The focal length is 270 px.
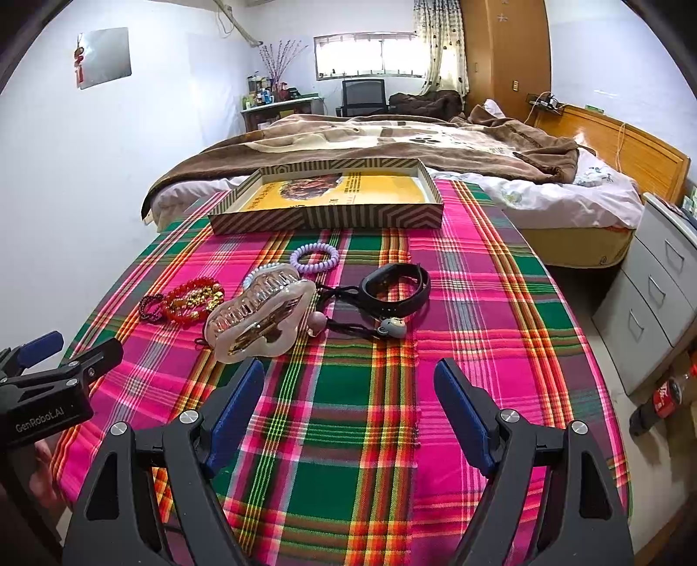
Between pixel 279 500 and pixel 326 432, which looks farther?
pixel 326 432

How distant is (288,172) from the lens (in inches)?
19.85

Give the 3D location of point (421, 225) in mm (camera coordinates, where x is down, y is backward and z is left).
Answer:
(-84, -321, -94)

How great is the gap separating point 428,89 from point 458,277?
272.1cm

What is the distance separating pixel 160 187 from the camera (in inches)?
27.86

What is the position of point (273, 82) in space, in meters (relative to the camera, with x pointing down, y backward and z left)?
(-2.225, -2.115, 0.774)

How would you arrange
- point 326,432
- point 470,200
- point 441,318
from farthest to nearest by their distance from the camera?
point 470,200 → point 441,318 → point 326,432

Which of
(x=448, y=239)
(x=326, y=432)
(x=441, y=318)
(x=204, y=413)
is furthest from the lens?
(x=448, y=239)

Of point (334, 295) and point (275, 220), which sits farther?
point (275, 220)

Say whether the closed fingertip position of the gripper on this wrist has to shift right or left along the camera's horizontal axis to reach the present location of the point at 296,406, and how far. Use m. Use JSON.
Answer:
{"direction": "left", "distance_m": 0.035}

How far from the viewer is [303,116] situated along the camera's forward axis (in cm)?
166.2

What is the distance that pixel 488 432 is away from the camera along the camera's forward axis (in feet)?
0.21

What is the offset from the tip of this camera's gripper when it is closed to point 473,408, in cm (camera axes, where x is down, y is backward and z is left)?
(0.2, 5.3, -4.1)

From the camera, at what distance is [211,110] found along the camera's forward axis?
162.5 cm

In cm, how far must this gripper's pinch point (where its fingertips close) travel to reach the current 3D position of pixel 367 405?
5.1

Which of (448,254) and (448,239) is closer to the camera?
(448,254)

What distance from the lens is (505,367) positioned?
0.17m

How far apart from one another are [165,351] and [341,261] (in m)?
0.20

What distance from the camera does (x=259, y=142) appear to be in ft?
2.89

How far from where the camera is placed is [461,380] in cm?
9.0

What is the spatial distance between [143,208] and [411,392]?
106.6 centimetres

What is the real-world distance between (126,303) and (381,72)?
117.64 inches

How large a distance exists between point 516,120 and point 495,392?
1.94 metres

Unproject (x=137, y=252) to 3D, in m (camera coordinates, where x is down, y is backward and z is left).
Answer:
(-0.231, -1.206, 1.226)

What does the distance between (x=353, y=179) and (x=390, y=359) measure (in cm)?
38.6

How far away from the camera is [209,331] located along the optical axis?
0.568 ft

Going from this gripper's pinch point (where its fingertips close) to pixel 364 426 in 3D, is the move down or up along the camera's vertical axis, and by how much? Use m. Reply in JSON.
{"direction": "down", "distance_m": 0.047}
